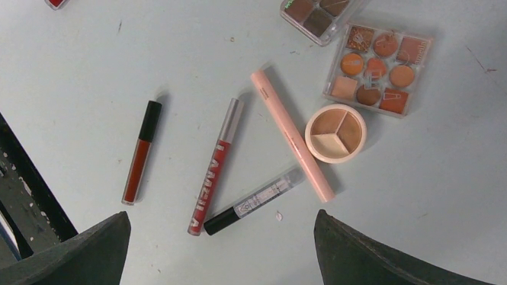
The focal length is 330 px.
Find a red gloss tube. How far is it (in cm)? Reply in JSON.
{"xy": [231, 122], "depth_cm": 29.9}
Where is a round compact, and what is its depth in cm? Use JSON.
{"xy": [336, 127], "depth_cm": 27.4}
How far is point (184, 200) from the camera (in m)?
0.32
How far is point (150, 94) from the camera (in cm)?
32.3
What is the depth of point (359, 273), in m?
0.10
